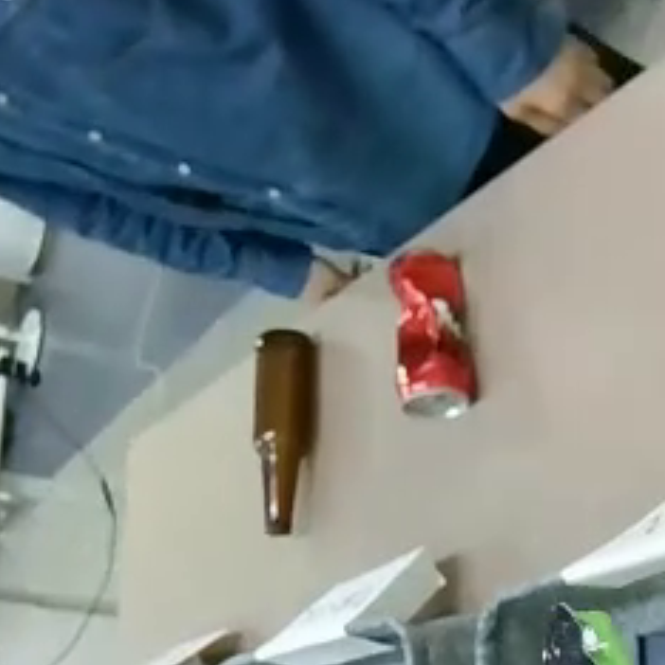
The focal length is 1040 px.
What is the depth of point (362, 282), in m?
0.925
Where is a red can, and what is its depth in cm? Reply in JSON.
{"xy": [433, 331], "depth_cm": 73.9}
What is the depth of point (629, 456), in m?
0.599
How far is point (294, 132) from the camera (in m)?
0.786
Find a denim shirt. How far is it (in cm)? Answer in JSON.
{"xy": [143, 1], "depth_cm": 71.8}
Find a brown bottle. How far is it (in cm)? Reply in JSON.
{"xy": [279, 430], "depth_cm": 92.5}
